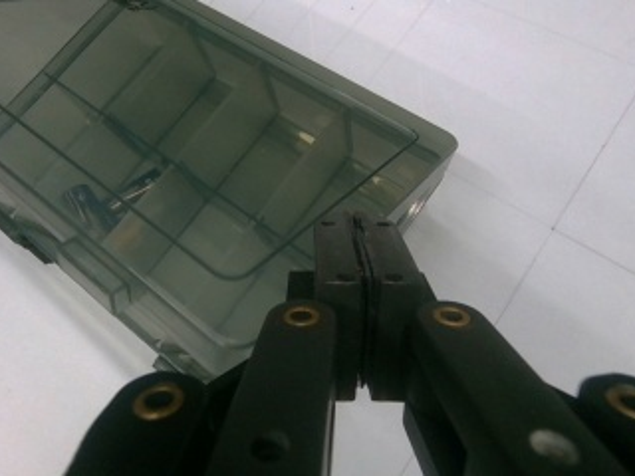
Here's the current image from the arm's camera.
From the viewpoint of this photo, point (526, 114) is 22 centimetres away.
Depth comparison of point (20, 284) and point (443, 167): the farther is point (20, 284).
Looking through the camera, point (189, 179) is about 20 centimetres away.
From the viewpoint of this photo, point (528, 80) is 23 centimetres away.
Looking through the camera, point (308, 127) is about 23 centimetres away.
The distance of point (20, 284) from point (308, 127) is about 17 centimetres.
Looking through the camera, point (546, 201) is about 21 centimetres away.
